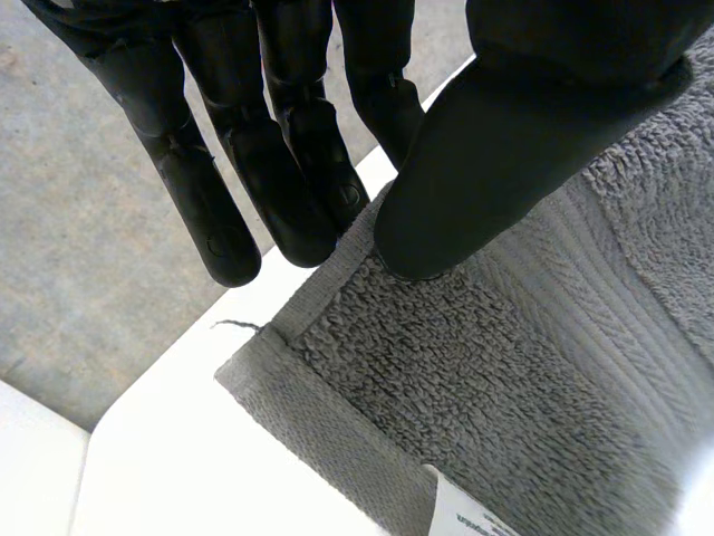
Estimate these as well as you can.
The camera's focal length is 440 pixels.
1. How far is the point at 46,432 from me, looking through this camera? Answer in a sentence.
The point at 46,432 sits about 57.7 centimeters away.
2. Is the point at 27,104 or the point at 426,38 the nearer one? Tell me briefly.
Looks like the point at 27,104.
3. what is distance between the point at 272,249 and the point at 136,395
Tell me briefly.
About 29.9 centimeters.
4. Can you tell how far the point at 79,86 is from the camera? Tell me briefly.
57.8 centimeters from the camera.
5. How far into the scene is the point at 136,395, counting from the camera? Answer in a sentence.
The point at 136,395 sits about 63.6 centimeters away.
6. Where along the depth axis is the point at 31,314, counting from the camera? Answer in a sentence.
It's about 60.9 centimeters away.
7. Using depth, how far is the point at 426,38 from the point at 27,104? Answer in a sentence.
I get 62.9 centimeters.
